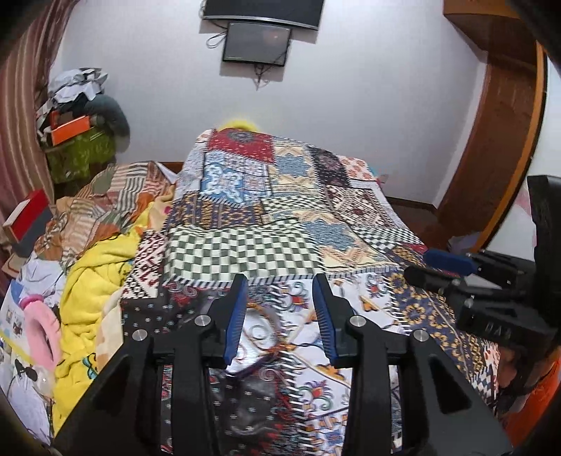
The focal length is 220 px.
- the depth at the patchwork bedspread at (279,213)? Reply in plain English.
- The camera is 517 millimeters from the patchwork bedspread at (279,213).
